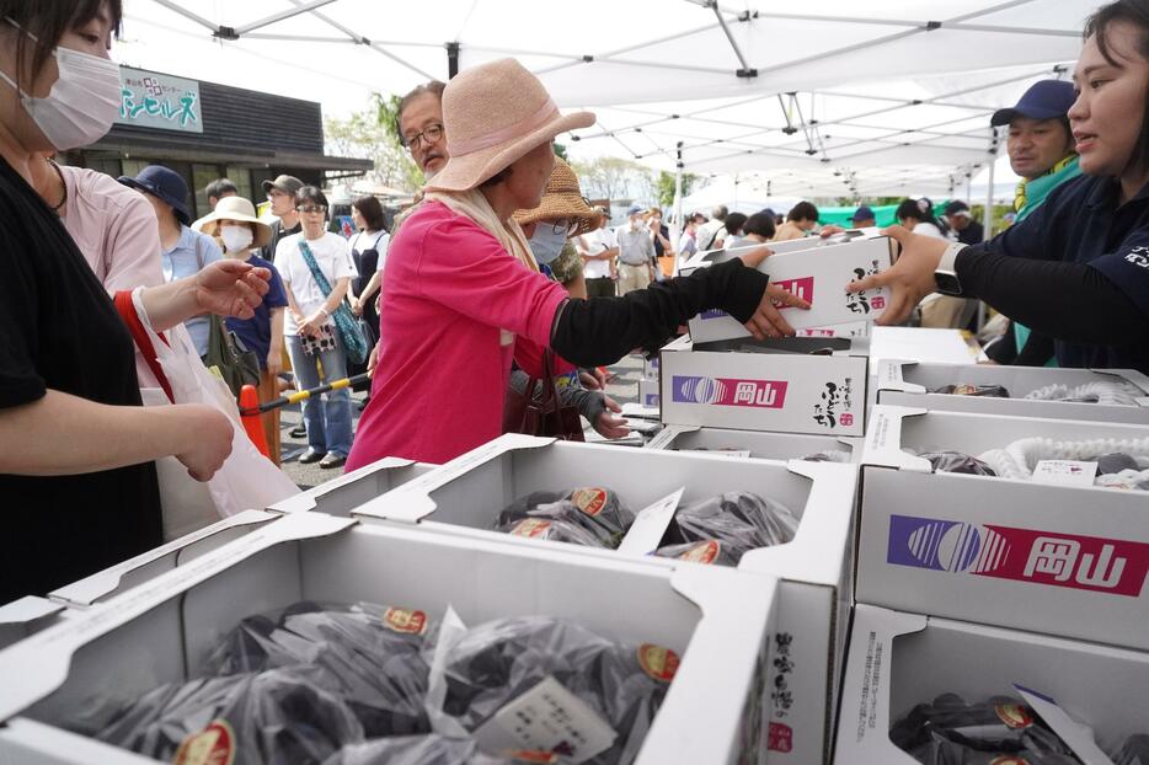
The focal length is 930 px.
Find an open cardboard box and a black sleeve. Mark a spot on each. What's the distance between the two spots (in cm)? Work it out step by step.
Open cardboard box: pixel (807, 283), depth ≈ 153.7 cm
Black sleeve: pixel (652, 313), depth ≈ 143.1 cm
Offset in the image plane ≈ 27.0 cm
Depth offset = 153.7 - 143.1 = 10.6 cm
Straight-line distance = sqrt(offset in the image plane^2 + depth offset^2) = sqrt(27.0^2 + 10.6^2) = 29.0 cm
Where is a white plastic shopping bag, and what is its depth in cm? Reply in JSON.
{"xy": [210, 390], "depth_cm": 131.8}
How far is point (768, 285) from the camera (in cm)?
153.0
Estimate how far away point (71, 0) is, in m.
1.017
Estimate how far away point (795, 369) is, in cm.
164.9
